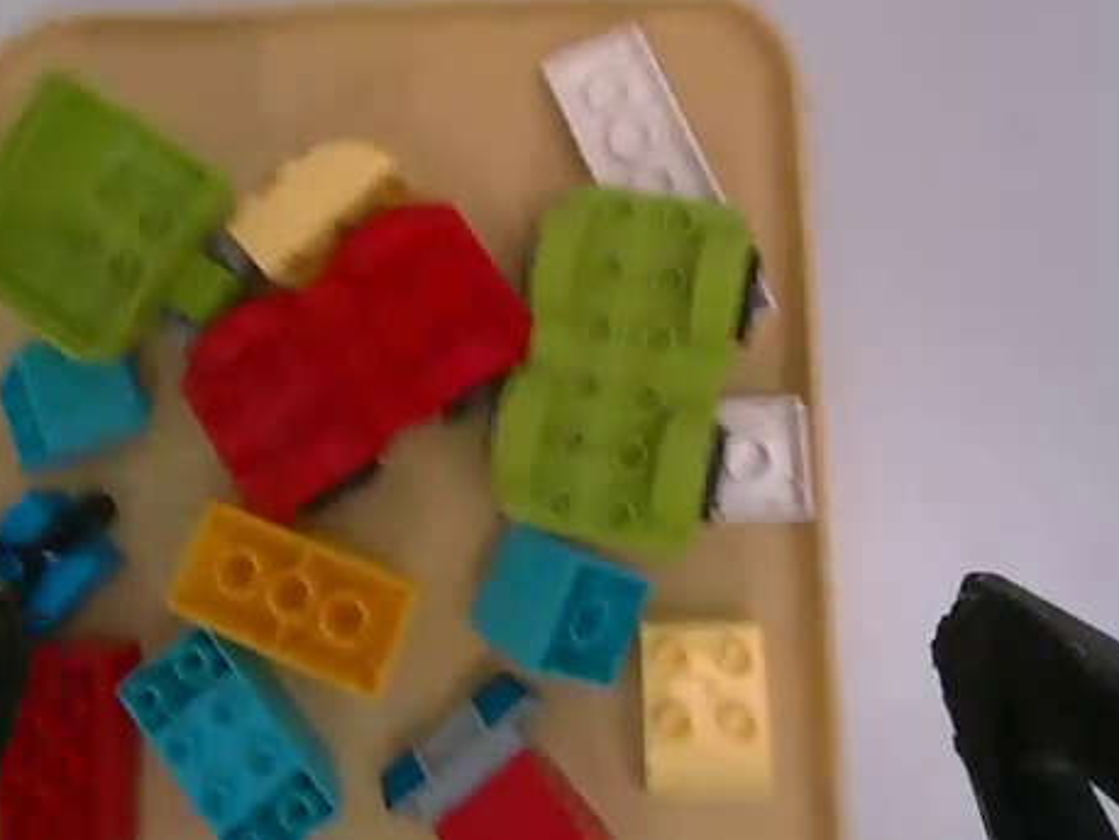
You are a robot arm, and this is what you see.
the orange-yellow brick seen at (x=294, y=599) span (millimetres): 66
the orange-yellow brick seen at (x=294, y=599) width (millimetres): 34
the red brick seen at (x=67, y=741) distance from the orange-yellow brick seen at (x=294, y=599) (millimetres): 75
